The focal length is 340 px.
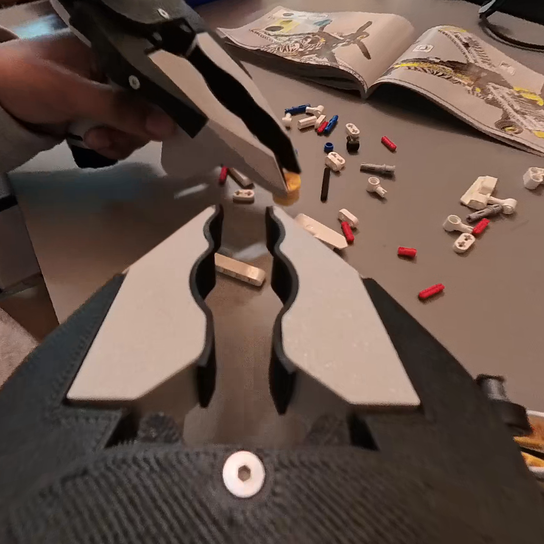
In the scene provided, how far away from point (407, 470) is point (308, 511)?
0.02 meters

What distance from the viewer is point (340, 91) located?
31.9cm

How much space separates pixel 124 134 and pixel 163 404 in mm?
186

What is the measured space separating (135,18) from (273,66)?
229 mm

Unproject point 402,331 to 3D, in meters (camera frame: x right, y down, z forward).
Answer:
(0.029, 0.013, 0.082)

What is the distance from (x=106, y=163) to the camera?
0.758 feet

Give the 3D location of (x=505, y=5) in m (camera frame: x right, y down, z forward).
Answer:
(0.298, -0.346, 0.433)

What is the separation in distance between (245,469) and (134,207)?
0.22 m

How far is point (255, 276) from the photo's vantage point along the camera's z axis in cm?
19.8

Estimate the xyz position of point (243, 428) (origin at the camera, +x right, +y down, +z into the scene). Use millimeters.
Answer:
(-15, 70, 163)

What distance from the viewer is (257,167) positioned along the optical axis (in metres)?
0.18

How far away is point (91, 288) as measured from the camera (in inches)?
7.78

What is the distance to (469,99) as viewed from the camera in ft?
0.96

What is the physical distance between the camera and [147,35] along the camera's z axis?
0.15 meters

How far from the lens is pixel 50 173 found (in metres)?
0.25

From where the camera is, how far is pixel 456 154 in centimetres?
27.1

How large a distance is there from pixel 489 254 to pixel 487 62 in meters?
0.22
